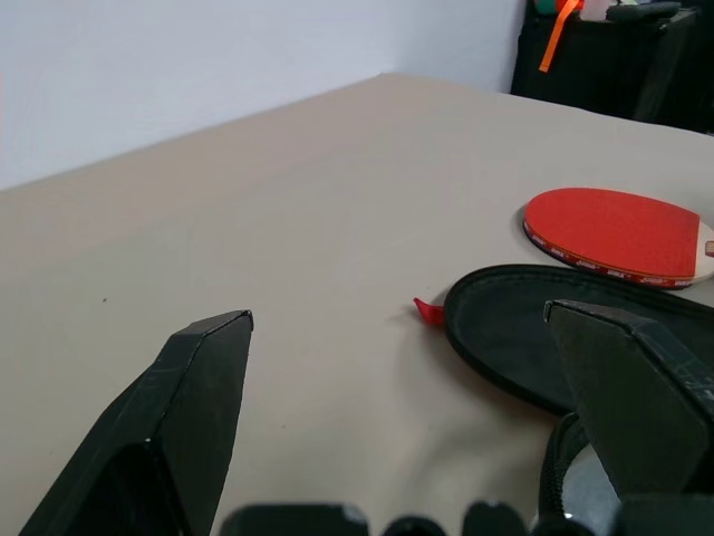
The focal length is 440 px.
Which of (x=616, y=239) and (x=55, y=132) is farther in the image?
(x=55, y=132)

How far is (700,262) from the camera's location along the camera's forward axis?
0.343 meters

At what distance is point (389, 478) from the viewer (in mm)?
212

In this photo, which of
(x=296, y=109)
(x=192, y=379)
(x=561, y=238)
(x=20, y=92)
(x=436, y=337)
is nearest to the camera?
(x=192, y=379)

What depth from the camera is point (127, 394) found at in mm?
65

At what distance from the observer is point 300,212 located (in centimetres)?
41.6

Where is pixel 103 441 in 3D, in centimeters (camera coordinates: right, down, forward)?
(-3.5, 2.3, 5.9)

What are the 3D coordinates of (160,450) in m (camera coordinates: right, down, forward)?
(-0.027, 0.024, 0.060)

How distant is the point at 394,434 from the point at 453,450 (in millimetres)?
31

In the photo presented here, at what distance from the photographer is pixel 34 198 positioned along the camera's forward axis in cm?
44.6

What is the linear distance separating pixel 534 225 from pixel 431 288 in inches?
5.08

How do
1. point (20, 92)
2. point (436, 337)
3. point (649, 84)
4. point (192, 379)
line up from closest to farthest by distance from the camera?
point (192, 379), point (436, 337), point (20, 92), point (649, 84)

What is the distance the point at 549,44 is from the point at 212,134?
95.1 centimetres

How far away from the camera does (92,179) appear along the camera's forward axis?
1.578 feet

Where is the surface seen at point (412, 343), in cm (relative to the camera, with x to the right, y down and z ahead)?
(3.5, 4.5, 28.2)

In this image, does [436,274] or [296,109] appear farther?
[296,109]

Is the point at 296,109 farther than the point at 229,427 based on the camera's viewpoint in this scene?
Yes

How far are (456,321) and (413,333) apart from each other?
0.030 m

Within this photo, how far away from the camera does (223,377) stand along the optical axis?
0.274 ft

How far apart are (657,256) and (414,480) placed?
0.279 m

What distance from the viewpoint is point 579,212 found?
40.4 cm

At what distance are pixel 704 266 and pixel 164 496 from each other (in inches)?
16.35

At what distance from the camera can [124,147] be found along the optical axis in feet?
1.879
